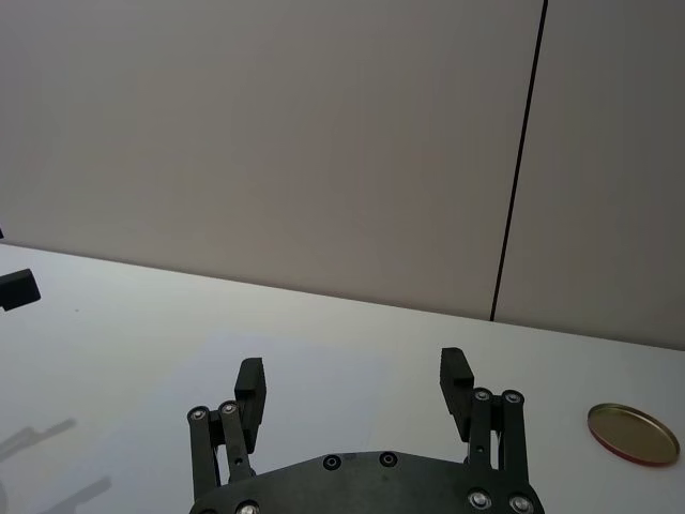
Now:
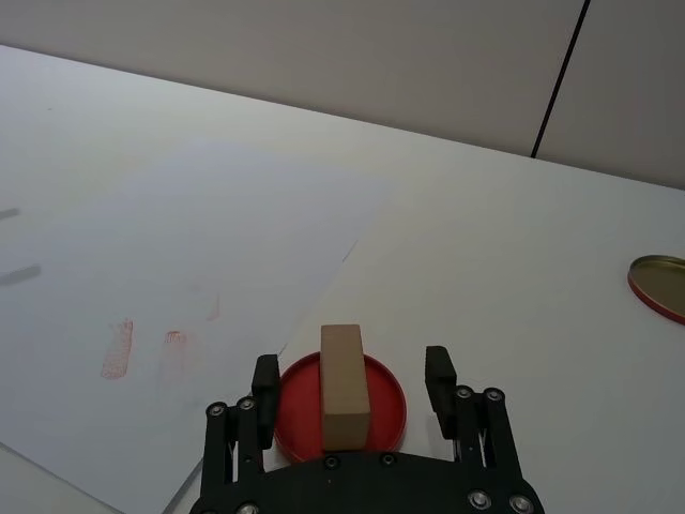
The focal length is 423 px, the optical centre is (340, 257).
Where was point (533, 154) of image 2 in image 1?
[492, 318]
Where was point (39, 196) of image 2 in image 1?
[88, 402]
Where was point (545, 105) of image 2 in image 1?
[493, 282]
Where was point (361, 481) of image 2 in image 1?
on the gripper
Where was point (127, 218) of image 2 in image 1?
[173, 417]
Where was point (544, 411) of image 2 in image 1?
out of view
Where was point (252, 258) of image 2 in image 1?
[289, 444]
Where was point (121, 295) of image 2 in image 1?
[185, 495]
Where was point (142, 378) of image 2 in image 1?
out of view
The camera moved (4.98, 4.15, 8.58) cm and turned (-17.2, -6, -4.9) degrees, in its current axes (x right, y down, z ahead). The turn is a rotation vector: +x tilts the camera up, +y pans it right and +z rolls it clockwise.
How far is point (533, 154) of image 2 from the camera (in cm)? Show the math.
Match in image 1: (492, 318)
Lens distortion: small
Corrected for the turn = (492, 318) rotated by (17.2, 6, 4.9) degrees = (543, 205)
Parallax in y = 205 - 154 = 51 px
Pixels from centre = 205 - 257 = -52 px
Depth = (focal length × move down - pixels from centre × move ahead) / parallax = (423 × 4.15 - (-52) × 8.58) / 51 = (1755.45 - (-446.16)) / 51 = 2201.61 / 51 = 43.2 cm
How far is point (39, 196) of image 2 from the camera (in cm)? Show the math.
Match in image 1: (88, 402)
Lens distortion: small
Corrected for the turn = (88, 402) rotated by (17.2, 6, 4.9) degrees = (149, 248)
Parallax in x = 149 - 39 = 110 px
Pixels from centre = 149 - 340 = -191 px
Depth = (focal length × move right - pixels from centre × move ahead) / parallax = (423 × 4.98 - (-191) × 8.58) / 110 = (2106.54 - (-1638.78)) / 110 = 3745.32 / 110 = 34.0 cm
